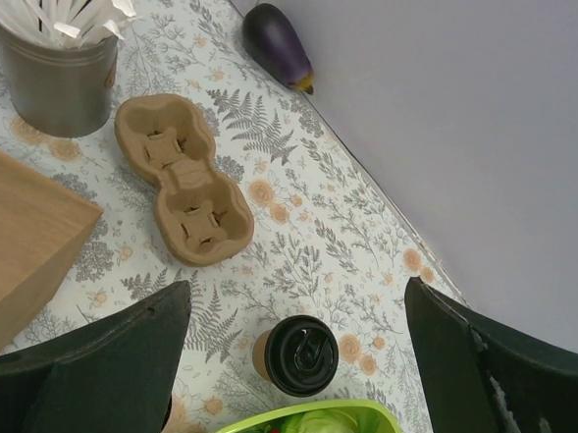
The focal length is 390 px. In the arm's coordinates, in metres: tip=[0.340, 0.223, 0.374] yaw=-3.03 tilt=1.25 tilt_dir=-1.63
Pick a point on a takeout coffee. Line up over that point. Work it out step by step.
Takeout coffee: at (296, 356)
Going straight down, the gripper lands at: (161, 344)
Gap right in the image ≈ 0.127 m
Gap up in the image ≈ -0.014 m
Image right, in the arm's axes = (cos(yaw), sin(yaw)) = (cos(-3.03), sin(-3.03)) = (-0.994, -0.111)
Image up, in the arm's axes = (-sin(yaw), cos(yaw)) = (0.111, -0.994)
Move = gap right · image right + gap up · image up = 0.127 · (-0.994, -0.111) + (-0.014) · (0.111, -0.994) = (-0.128, 0.000) m
Goal = tip + move = (0.340, 0.223) + (-0.128, 0.000) = (0.212, 0.223) m
Distance to move = √((-0.128)² + 0.000²) = 0.128 m
Already lined up (within 0.02 m)? 0.128 ≥ 0.02, so no
